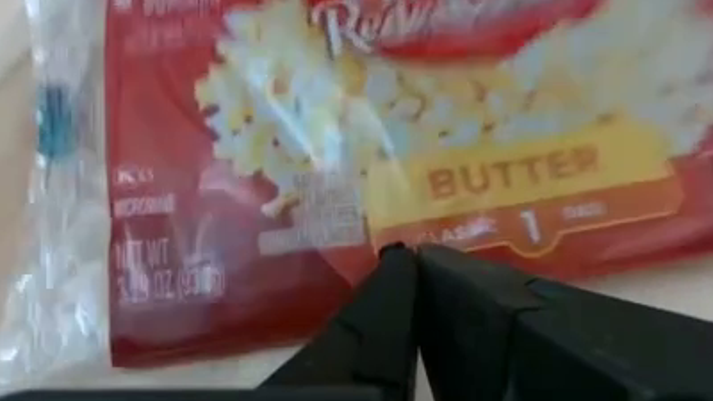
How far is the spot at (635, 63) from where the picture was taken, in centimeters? 14.3 centimeters
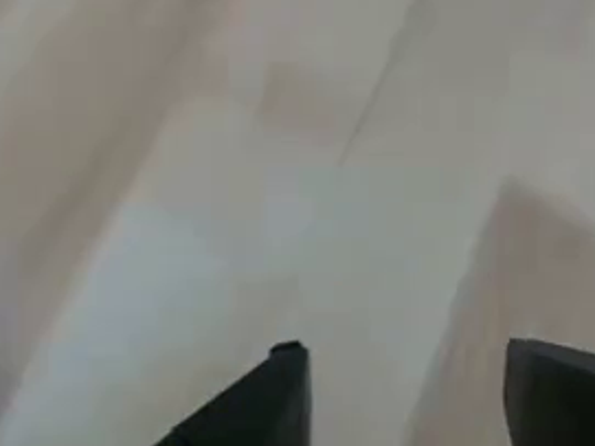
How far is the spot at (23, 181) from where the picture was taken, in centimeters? 16.9 centimeters
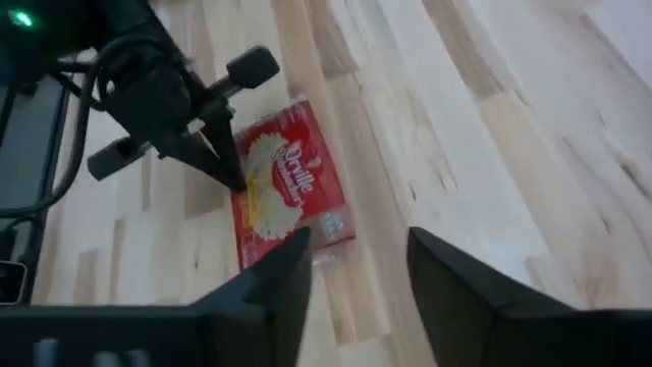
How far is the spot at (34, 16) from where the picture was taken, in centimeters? 20.5 centimeters
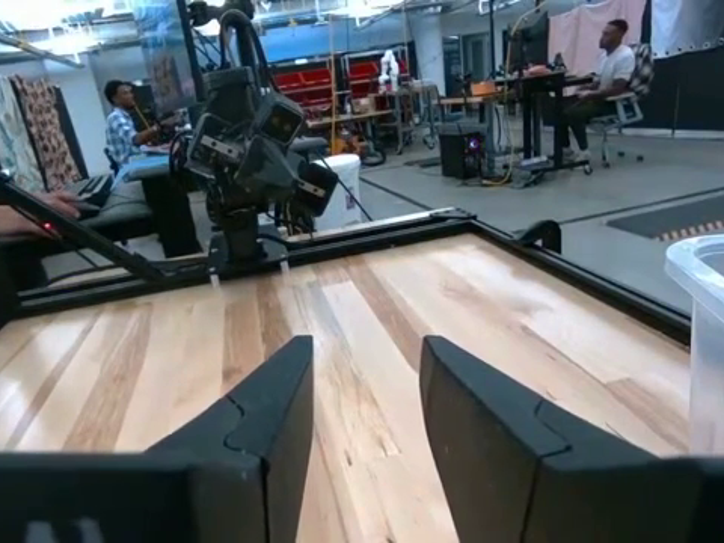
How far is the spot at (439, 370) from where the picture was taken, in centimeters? 9.2 centimeters
